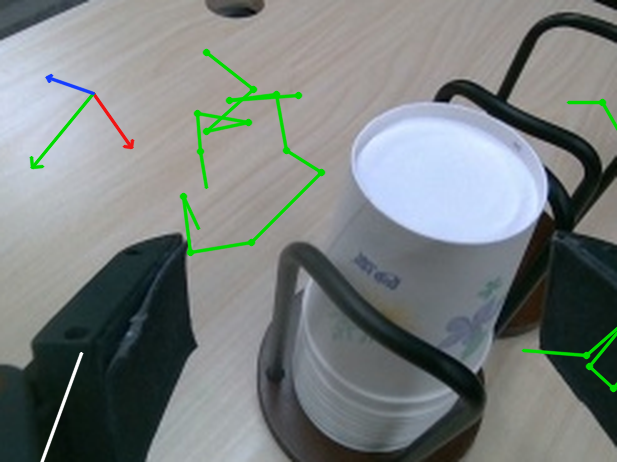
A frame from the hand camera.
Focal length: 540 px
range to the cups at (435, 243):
13.3 cm
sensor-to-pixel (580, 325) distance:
8.6 cm
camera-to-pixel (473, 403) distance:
13.6 cm
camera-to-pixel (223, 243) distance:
30.5 cm
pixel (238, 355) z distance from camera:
26.5 cm
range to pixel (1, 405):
6.1 cm
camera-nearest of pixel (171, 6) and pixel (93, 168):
Pixel (93, 168)
